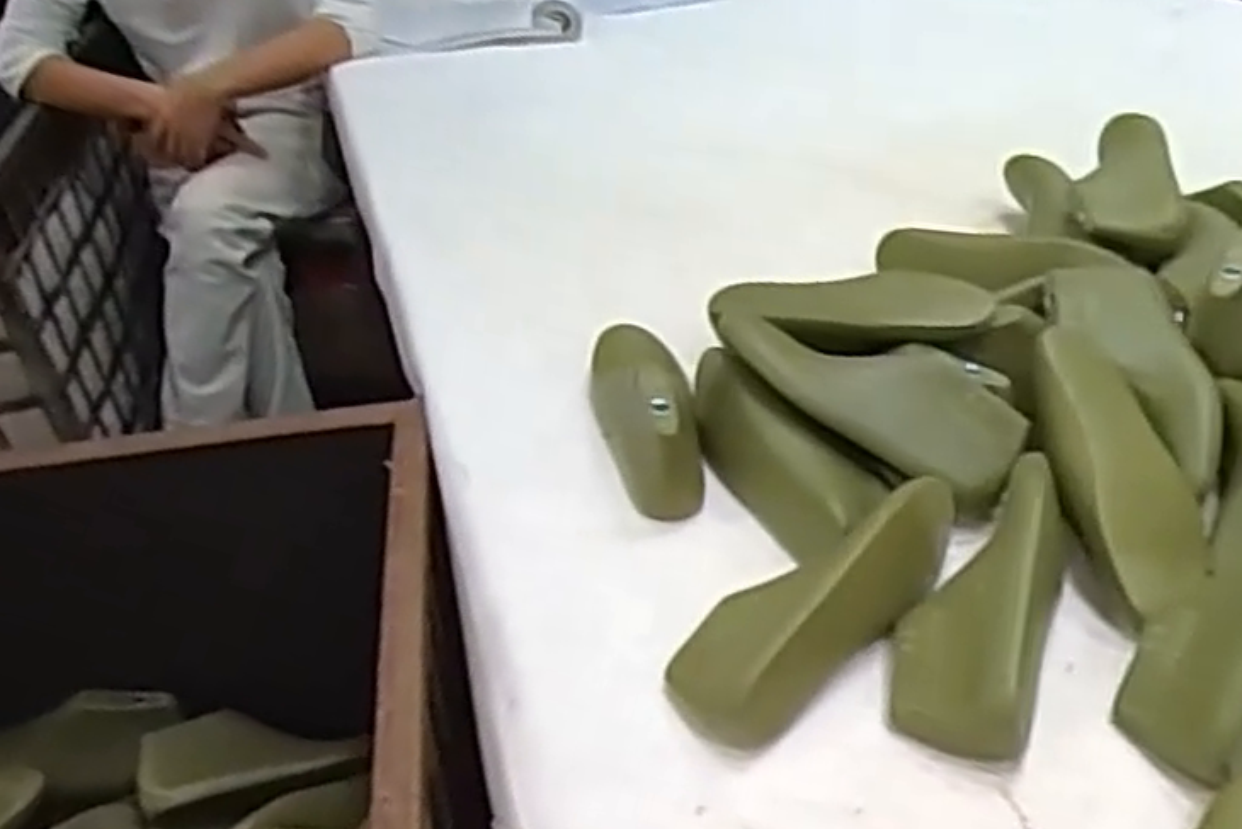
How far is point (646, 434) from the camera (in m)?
0.844
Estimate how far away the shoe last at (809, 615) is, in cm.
69.8
